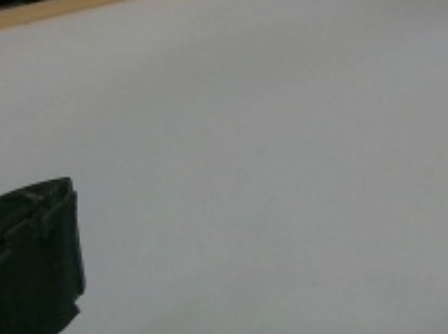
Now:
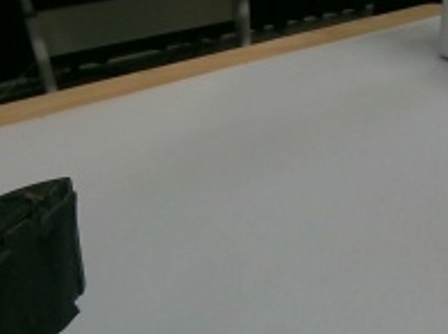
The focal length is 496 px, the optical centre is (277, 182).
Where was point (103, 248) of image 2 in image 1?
[89, 162]
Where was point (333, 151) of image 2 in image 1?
[347, 64]
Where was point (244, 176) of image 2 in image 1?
[248, 88]
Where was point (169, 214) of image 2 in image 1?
[163, 128]
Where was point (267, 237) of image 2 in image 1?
[271, 153]
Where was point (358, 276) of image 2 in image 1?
[372, 197]
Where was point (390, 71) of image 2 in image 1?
out of view
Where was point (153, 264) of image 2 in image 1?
[144, 180]
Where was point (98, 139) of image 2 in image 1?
[88, 48]
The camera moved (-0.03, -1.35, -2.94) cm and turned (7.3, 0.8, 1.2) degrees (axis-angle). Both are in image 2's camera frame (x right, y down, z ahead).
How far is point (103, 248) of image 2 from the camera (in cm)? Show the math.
Match in image 1: (89, 162)
Lens distortion: small
With the camera's turn undone = (89, 162) rotated by (-7.3, -0.8, -1.2) degrees = (81, 229)
Shift in x = 81 - 103 = -22 px
Pixels from centre = 81 - 277 = -196 px
Depth = (focal length * move right - pixels from centre * move ahead) / shift = (496 * (-0.03) - (-196) * (-2.94)) / (-22) = (-14.88 - 576.24) / (-22) = -591.12 / (-22) = 26.9 cm
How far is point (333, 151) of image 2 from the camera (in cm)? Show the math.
Match in image 1: (347, 64)
Lens distortion: small
With the camera's turn undone = (347, 64) rotated by (-7.3, -0.8, -1.2) degrees = (337, 128)
Shift in y = 128 - 151 = -23 px
Pixels from centre = 128 - 182 = -54 px
Depth = (focal length * move down - pixels from centre * move ahead) / shift = (496 * (-1.35) - (-54) * (-2.94)) / (-23) = (-669.6 - 158.76) / (-23) = -828.36 / (-23) = 36.0 cm
